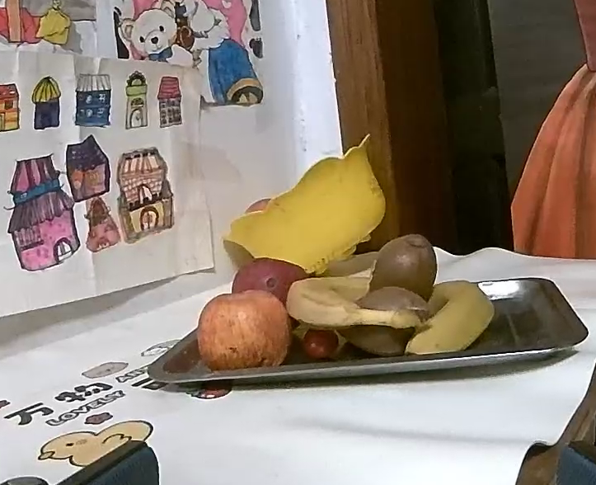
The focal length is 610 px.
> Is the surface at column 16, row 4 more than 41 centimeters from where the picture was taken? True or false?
True
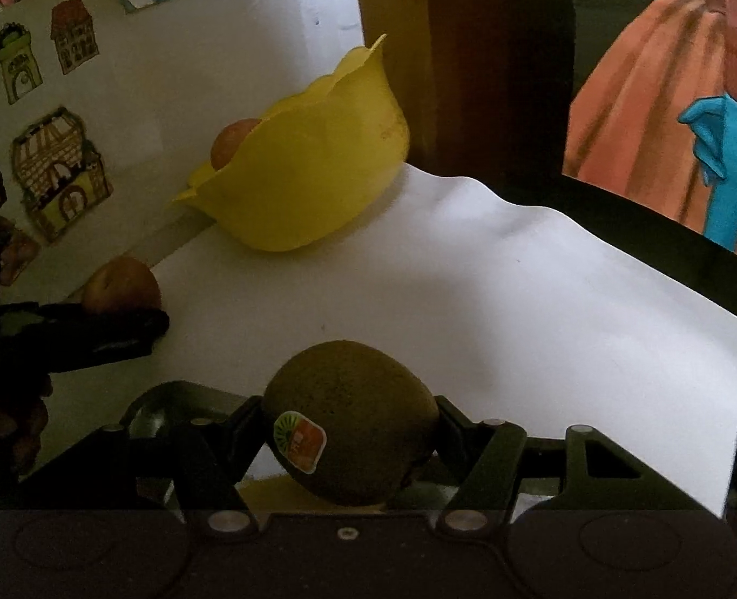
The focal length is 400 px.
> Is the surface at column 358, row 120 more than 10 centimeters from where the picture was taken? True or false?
True
